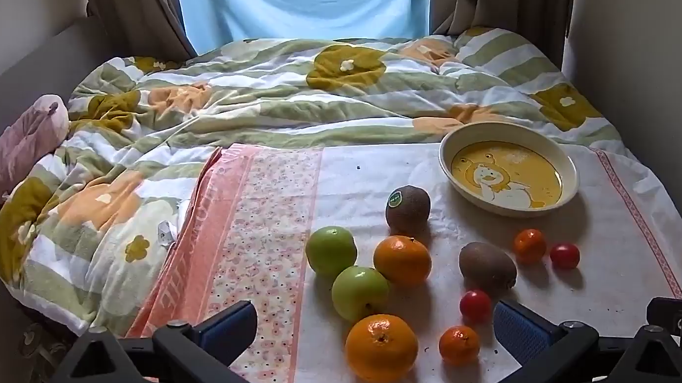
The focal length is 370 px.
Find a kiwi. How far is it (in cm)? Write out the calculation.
Location: (406, 206)
Edge pixels: (386, 207), (429, 213)
Span in pixels = √((429 − 386)² + (213 − 207)²) = 43 px
Real span ≈ 4.9 cm
Distance = focal length × real span / span in pixels = 370 × 4.9 / 43 = 42.2 cm
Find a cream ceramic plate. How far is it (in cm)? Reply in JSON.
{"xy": [510, 170], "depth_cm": 49.1}
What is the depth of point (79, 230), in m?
0.646
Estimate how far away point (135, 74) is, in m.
1.127
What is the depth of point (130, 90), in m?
1.074
